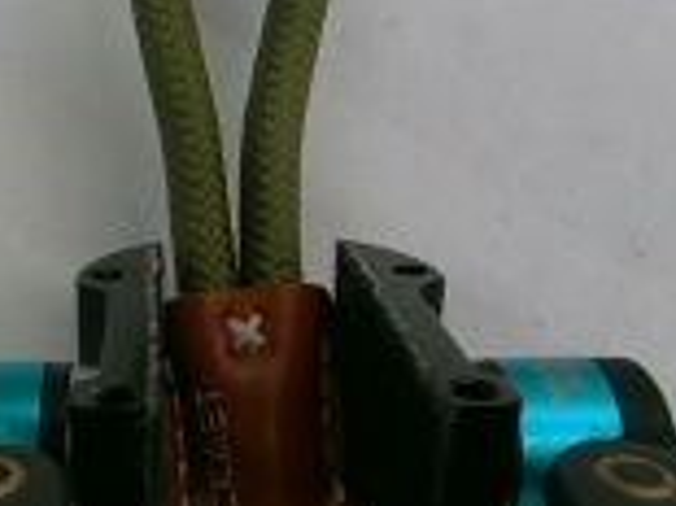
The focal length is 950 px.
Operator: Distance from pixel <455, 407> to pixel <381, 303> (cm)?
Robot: Somewhere around 1.6 centimeters.
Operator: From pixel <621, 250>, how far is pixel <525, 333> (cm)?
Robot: My estimate is 1.8 centimeters.
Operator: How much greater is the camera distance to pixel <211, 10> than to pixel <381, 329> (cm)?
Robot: 4.8 centimeters.
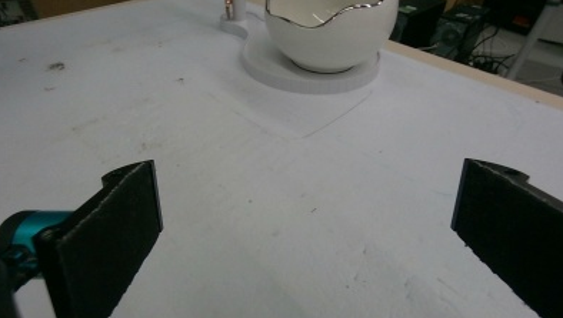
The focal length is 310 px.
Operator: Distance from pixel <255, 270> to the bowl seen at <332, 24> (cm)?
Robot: Somewhere around 21.3 centimeters.
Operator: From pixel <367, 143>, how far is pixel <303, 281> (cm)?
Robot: My estimate is 14.0 centimeters.
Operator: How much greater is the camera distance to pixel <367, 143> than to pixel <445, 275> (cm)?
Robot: 8.8 centimeters.
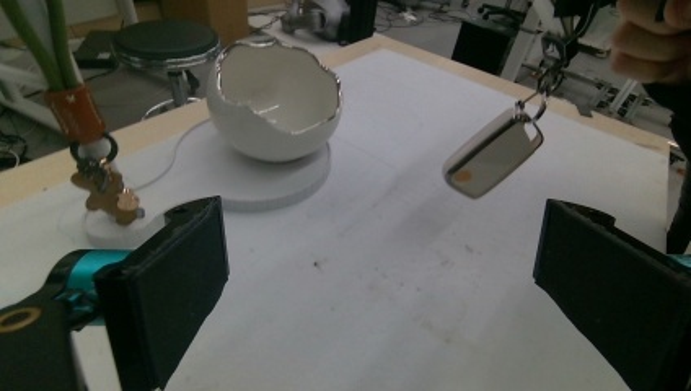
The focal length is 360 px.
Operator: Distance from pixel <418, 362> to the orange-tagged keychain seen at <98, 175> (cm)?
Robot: Somewhere around 26.2 centimeters.
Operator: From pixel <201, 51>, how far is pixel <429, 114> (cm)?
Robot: My estimate is 86.7 centimeters.
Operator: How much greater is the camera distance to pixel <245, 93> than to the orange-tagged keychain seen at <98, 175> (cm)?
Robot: 13.6 centimeters.
